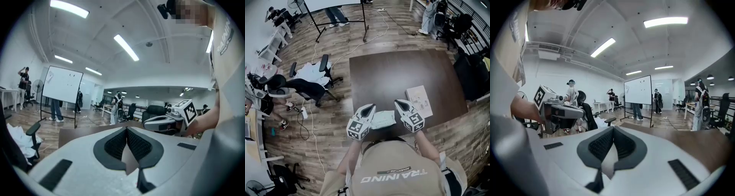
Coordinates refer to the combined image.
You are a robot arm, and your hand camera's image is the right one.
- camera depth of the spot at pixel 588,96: 3.2 meters
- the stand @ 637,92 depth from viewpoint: 2.0 meters
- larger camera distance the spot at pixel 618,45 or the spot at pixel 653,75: the spot at pixel 653,75
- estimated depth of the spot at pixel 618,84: 5.5 meters
